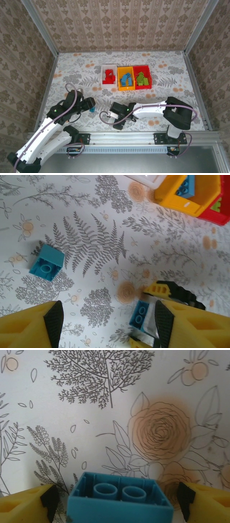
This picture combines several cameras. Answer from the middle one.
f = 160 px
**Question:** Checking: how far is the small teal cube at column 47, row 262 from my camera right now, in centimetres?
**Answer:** around 20.3 centimetres

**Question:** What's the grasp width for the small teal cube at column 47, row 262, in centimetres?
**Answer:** around 3.3 centimetres

